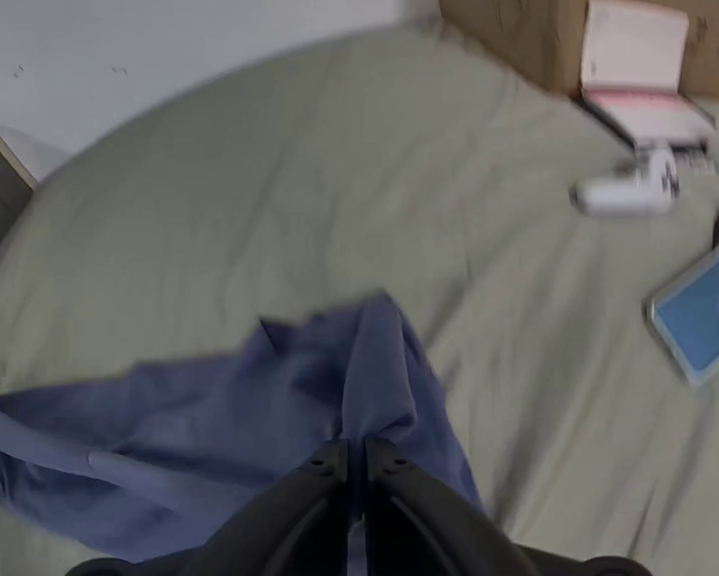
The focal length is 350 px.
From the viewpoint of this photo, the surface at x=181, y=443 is 23.8 cm away.
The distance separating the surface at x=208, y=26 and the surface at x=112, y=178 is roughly 51.4 cm.
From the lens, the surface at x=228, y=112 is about 61.5 cm away.
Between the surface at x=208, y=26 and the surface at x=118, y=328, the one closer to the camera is the surface at x=118, y=328.
